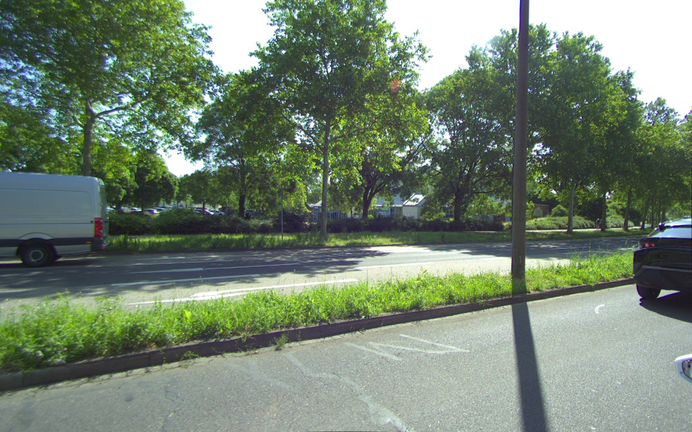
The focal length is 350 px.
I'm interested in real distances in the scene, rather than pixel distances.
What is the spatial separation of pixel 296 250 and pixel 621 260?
13.1 meters

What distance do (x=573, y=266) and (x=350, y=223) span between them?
21993 millimetres

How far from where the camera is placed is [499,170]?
40934 millimetres

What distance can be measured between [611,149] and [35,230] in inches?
1772

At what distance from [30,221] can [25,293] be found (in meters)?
4.07

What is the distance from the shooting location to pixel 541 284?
770 centimetres

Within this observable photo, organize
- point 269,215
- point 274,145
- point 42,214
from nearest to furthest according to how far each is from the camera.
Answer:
1. point 42,214
2. point 274,145
3. point 269,215

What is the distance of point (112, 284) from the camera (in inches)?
314

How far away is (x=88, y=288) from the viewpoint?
757 centimetres

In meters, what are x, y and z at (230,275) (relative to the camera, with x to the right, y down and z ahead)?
(-3.15, 1.45, 9.41)

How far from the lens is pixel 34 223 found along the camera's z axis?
9977mm

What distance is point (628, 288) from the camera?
21.5 feet

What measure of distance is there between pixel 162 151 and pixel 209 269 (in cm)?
1218

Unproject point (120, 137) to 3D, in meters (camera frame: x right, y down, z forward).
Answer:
(-11.85, -4.03, 18.40)

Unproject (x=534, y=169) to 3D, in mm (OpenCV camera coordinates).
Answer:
(20584, -5195, 39316)

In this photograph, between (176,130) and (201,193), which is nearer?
(176,130)

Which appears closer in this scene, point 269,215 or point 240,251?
point 240,251

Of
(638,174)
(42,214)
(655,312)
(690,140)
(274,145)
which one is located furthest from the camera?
(638,174)

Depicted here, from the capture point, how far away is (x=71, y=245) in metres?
10.4

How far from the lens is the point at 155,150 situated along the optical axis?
17.1 m

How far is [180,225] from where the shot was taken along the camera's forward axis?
24.2 meters

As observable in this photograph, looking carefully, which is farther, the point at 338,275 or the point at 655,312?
the point at 338,275

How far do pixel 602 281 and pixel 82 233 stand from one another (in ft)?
46.9
